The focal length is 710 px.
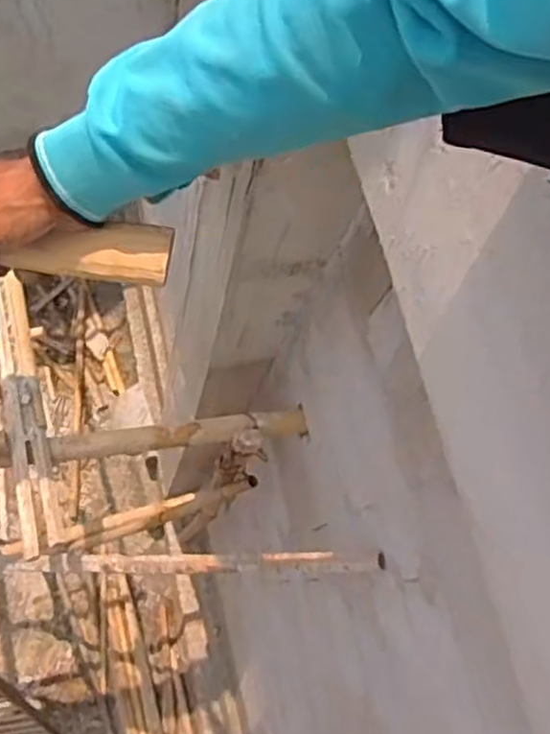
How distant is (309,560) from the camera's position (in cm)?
148.7

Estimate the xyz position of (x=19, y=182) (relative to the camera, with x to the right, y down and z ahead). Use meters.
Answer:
(-0.161, -0.115, 0.420)

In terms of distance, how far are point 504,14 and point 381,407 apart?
103.9 centimetres

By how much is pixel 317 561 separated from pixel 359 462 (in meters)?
0.22

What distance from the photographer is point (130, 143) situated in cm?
40.0

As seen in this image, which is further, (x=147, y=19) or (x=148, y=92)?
(x=147, y=19)

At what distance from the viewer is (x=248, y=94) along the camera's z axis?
0.38m

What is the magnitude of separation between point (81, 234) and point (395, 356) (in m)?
0.81

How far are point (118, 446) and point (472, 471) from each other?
3.532 ft

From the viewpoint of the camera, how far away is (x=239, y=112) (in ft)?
1.27

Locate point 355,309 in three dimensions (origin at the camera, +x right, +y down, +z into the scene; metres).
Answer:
(0.134, -0.106, 1.328)

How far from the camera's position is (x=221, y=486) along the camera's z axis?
7.410 ft

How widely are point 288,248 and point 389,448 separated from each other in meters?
0.42

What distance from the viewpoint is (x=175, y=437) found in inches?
68.88

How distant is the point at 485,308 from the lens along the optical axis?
743 millimetres

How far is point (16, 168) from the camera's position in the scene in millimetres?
425

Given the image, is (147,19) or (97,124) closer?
(97,124)

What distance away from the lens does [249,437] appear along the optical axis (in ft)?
5.56

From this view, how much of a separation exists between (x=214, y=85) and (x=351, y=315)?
98.6 centimetres

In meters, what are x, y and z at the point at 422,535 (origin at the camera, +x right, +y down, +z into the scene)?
(0.230, 0.277, 1.236)
